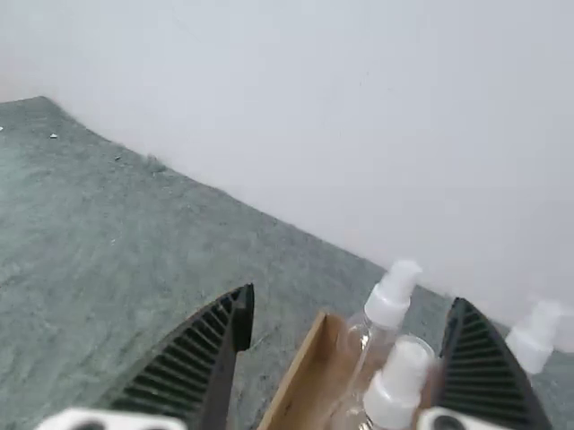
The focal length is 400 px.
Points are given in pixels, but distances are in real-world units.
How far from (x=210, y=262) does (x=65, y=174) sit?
9.07 inches

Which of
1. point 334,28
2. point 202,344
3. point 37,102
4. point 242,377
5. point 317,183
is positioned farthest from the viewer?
point 37,102

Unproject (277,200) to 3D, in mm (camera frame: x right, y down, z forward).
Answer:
(-23, -20, 514)

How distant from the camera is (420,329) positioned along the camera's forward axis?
427 millimetres

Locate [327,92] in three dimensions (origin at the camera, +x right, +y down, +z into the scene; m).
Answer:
(0.033, -0.128, 0.420)

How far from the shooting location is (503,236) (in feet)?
1.339

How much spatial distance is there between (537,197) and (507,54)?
0.133m

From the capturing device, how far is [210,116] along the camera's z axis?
50.0 cm

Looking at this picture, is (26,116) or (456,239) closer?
(456,239)

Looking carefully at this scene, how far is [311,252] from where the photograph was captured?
483 mm

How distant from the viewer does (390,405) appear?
204mm

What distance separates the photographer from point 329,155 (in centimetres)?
45.3

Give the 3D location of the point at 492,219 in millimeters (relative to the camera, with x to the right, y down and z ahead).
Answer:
(197, 4, 406)

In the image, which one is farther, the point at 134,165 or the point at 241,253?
the point at 134,165

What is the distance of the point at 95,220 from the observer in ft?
1.457

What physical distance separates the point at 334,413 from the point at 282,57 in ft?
1.120

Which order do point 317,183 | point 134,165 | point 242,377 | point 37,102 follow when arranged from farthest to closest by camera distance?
point 37,102 > point 134,165 > point 317,183 > point 242,377

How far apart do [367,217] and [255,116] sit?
0.176 meters

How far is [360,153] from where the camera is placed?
435 millimetres

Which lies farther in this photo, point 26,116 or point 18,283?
point 26,116

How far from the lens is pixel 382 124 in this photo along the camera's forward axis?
0.410 m

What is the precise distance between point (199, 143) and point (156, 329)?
262mm

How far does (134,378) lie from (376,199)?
39.0 centimetres
